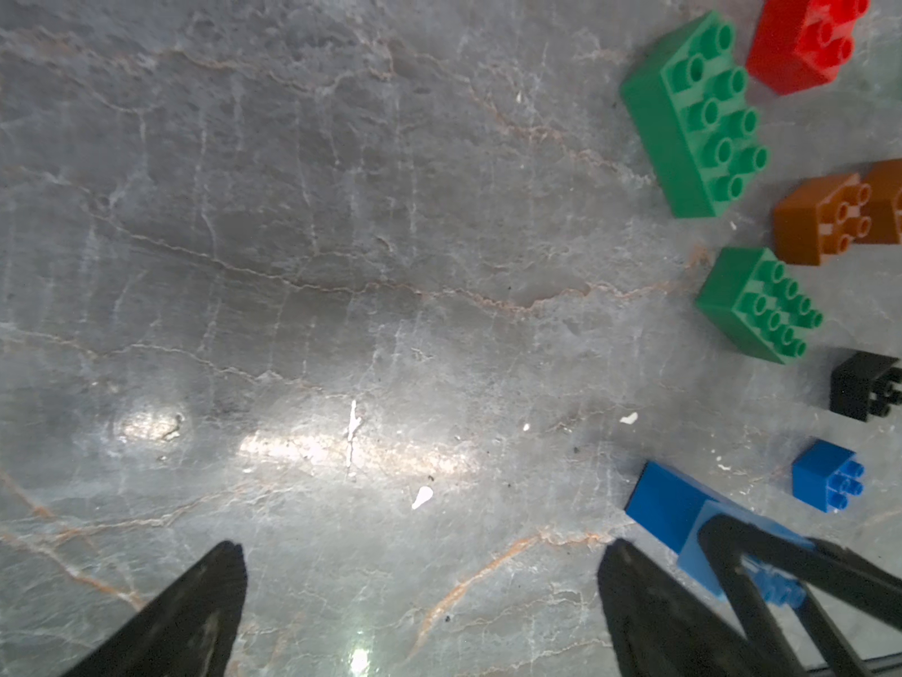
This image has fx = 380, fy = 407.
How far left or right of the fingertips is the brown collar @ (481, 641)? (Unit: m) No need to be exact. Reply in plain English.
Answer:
I don't see the brown collar anywhere in the frame.
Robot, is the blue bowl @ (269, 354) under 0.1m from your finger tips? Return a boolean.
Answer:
This image doesn't seem to have a blue bowl in it.
The small dark blue square @ (826, 474): nearer than 0.2m to the end effector's fingertips? Return a boolean.
Answer:
false
